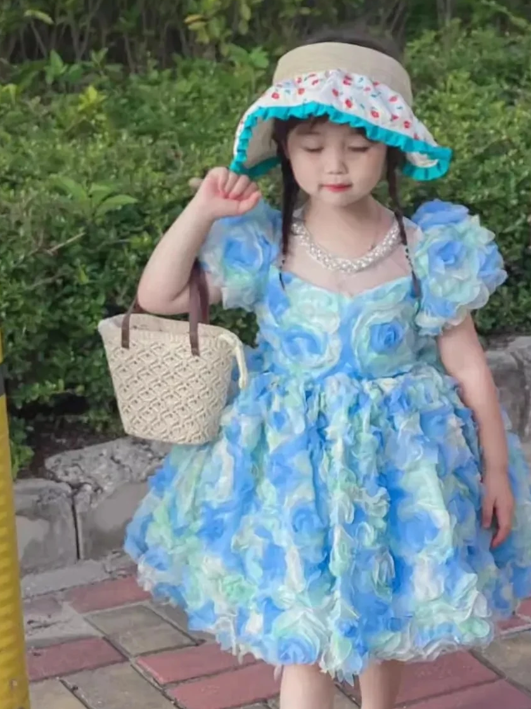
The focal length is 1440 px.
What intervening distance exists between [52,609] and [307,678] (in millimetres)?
1132

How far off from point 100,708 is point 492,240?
4.16 ft

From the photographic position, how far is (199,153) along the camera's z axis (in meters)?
4.33

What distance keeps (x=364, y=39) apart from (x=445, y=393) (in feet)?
2.07

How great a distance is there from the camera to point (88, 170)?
4046 millimetres

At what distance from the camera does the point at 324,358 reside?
2457 mm

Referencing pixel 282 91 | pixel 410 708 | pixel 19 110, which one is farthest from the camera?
pixel 19 110

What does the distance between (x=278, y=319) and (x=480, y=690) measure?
103cm

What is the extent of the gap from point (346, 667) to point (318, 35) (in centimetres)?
109

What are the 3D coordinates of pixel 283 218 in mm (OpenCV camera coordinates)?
(32, -241, 2548)

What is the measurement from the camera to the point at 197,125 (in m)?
4.78

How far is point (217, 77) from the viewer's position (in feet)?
17.3

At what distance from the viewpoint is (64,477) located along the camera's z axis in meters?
3.59

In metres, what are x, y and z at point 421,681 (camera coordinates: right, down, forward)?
(0.34, 0.70, 3.07)

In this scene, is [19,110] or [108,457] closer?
[108,457]

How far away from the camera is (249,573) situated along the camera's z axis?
245cm

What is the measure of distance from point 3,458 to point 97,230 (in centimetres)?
150

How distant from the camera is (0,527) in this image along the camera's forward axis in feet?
7.50

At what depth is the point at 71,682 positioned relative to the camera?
3084 mm

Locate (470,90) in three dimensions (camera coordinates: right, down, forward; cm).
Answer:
(73, -93, 508)

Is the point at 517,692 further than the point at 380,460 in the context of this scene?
Yes

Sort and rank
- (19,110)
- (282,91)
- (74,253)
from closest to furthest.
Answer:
(282,91), (74,253), (19,110)

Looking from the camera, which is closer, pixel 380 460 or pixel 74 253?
pixel 380 460
